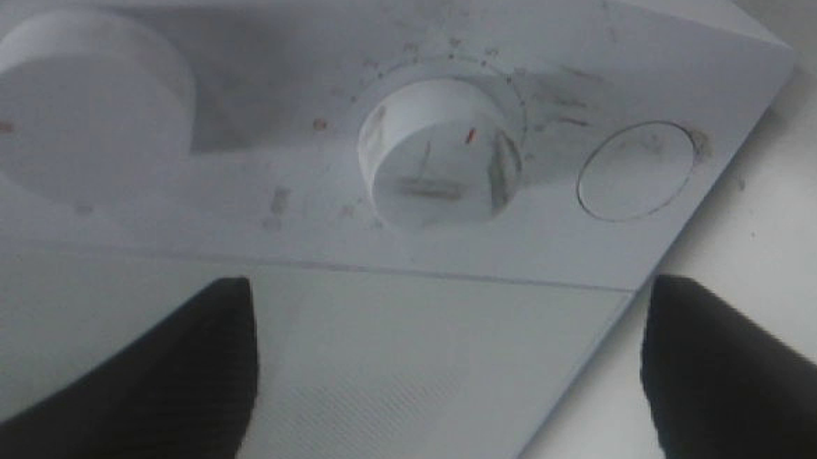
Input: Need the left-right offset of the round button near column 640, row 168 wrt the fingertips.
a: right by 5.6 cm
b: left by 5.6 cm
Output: a: right by 5.6 cm
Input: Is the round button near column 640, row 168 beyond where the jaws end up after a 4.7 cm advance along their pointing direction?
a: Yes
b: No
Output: a: Yes
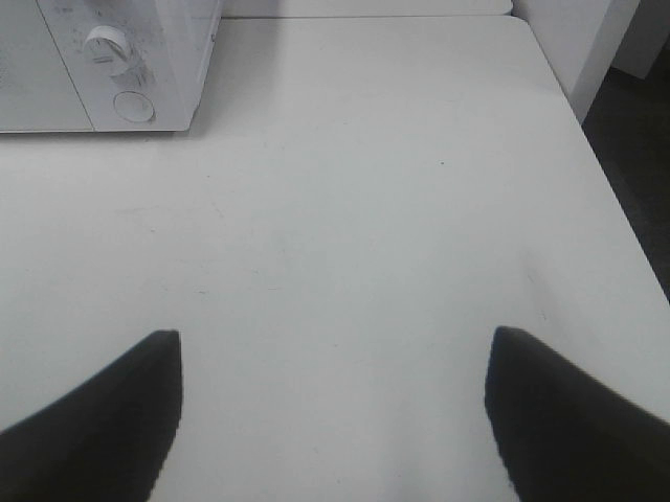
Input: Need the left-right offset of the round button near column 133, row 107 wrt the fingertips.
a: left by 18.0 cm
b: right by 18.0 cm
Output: a: left by 18.0 cm
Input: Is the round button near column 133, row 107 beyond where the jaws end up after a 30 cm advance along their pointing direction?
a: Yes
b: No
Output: a: Yes
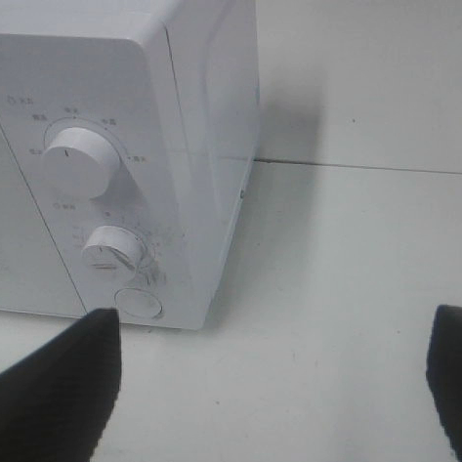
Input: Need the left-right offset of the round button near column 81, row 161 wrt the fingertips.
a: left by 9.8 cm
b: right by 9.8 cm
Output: a: left by 9.8 cm
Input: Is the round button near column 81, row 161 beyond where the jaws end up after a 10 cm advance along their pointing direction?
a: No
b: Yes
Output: b: Yes
